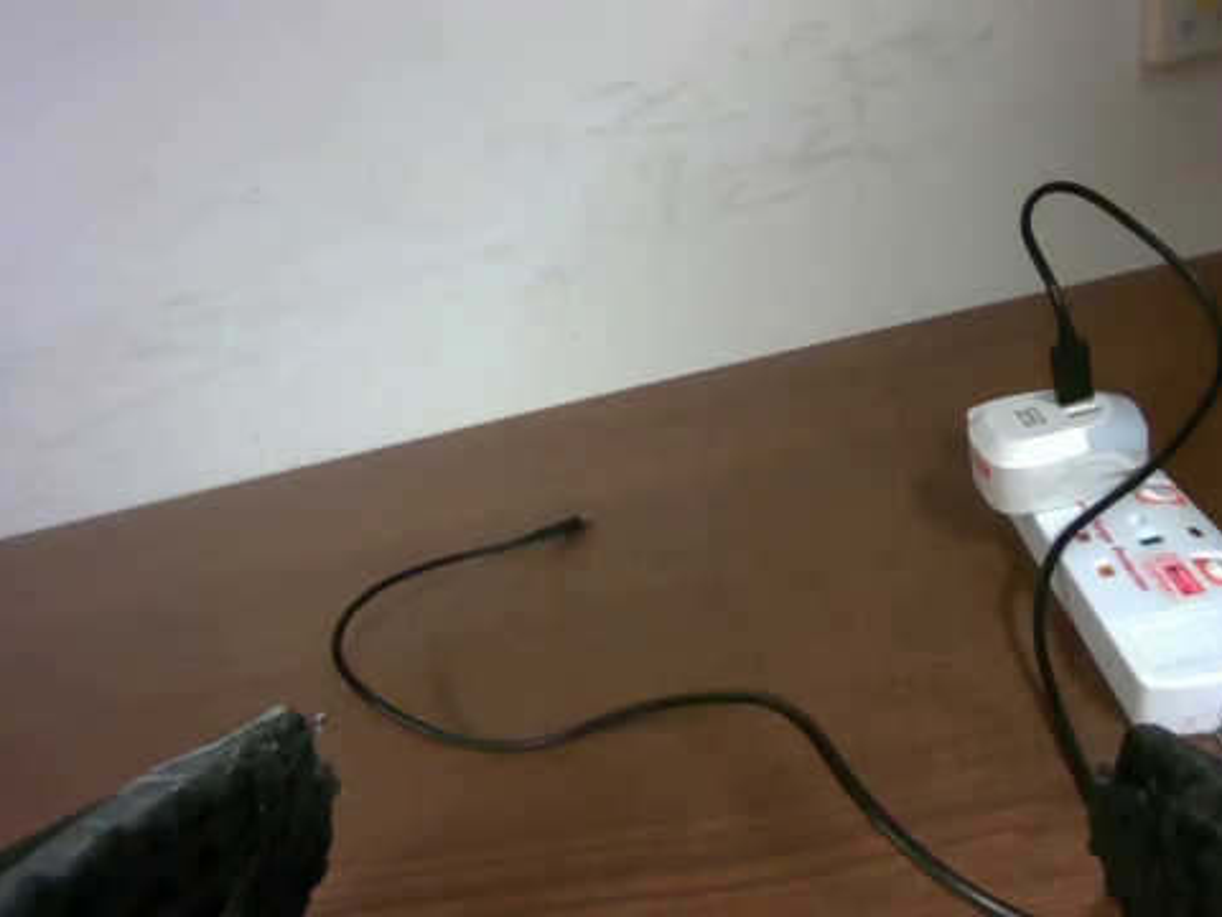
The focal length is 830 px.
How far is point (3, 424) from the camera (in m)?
0.624
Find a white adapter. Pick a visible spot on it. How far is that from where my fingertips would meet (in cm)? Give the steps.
Where the fingertips would meet: pixel (719, 759), depth ~ 9.5 cm
White adapter: pixel (1052, 454), depth ~ 34.0 cm
Forward = object depth - fingertip depth = 34.0 - 9.5 = 24.5 cm
Right of the fingertips ~ 13.7 cm
Down from the fingertips ~ -3.5 cm
Distance = sqrt(forward**2 + right**2 + down**2) = sqrt(24.5**2 + 13.7**2 + (-3.5)**2) = 28.3 cm
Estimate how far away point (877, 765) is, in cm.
29.3
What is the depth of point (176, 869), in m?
0.071
